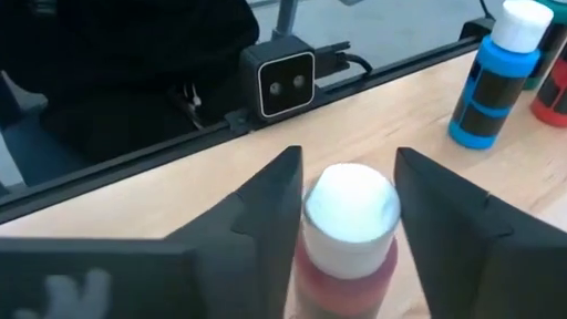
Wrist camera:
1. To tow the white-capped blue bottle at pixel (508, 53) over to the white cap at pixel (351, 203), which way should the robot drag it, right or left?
left
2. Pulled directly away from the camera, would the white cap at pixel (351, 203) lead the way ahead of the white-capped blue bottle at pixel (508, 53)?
no
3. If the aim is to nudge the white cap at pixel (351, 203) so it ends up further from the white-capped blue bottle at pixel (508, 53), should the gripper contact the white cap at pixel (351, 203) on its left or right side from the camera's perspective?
right
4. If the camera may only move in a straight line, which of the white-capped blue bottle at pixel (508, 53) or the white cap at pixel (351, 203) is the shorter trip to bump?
the white cap
